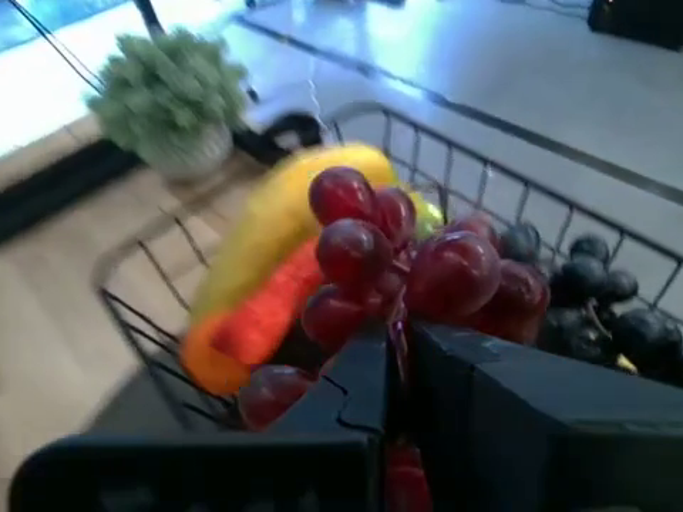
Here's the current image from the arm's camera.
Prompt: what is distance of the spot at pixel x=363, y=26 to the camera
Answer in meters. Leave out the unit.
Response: 2.663

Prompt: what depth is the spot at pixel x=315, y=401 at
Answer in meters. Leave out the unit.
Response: 0.065

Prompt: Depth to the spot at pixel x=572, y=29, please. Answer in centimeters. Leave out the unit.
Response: 237.7

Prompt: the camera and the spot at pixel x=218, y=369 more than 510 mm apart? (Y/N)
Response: N

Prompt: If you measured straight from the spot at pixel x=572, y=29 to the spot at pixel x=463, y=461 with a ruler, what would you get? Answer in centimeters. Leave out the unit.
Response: 287.8

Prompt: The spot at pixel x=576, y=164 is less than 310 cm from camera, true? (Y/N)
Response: Y

